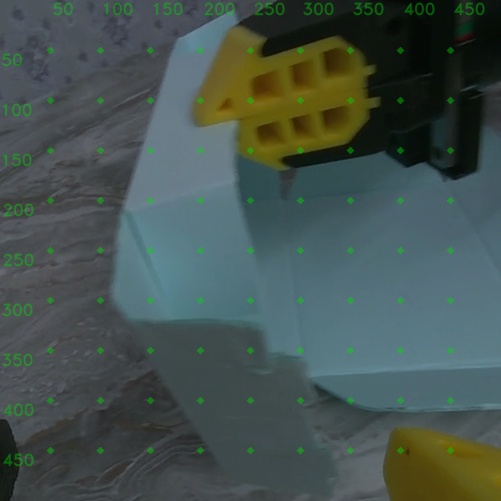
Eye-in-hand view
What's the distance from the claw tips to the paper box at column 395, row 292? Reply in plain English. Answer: 0.178 metres, roughly.
